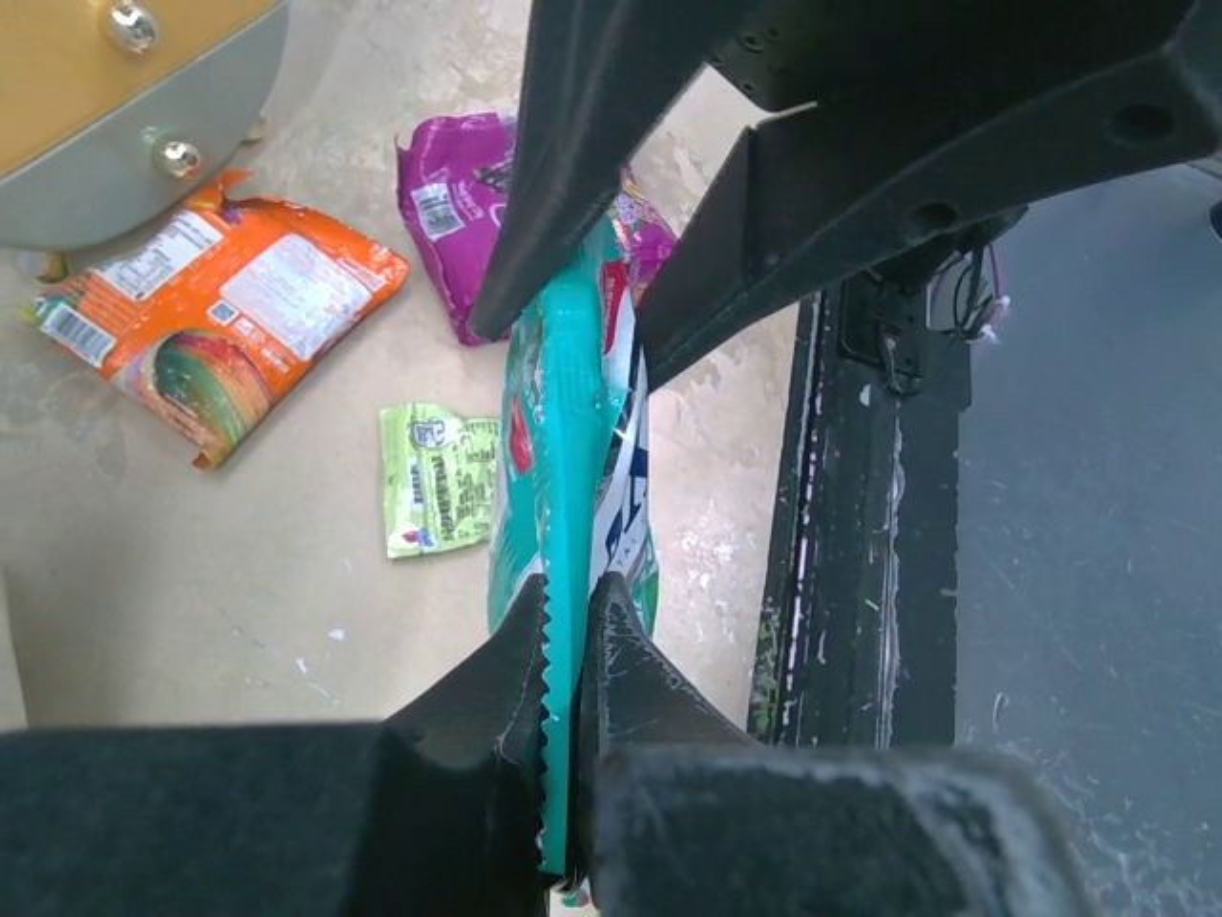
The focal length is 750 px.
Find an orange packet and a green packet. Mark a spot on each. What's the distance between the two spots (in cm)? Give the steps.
Orange packet: pixel (205, 323), depth ≈ 39.5 cm
Green packet: pixel (440, 453), depth ≈ 42.8 cm
Offset across the image ≈ 13.7 cm
Depth offset = 42.8 − 39.5 = 3.3 cm
Distance = √(offset across the image² + depth offset²) = √(13.7² + 3.3²) = 14.1 cm
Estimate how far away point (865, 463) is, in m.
0.512
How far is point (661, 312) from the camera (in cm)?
16.5
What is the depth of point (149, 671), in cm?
35.4
